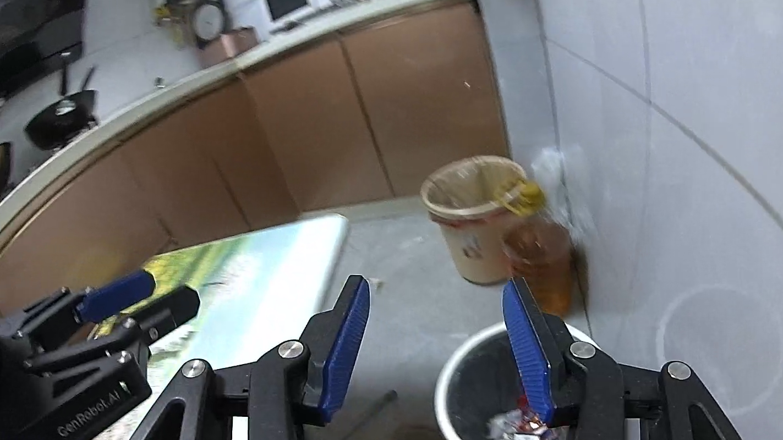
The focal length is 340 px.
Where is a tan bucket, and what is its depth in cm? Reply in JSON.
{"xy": [460, 193], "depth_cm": 98.5}
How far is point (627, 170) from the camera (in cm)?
37.5
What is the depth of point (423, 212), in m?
1.33
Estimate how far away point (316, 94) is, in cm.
111.2
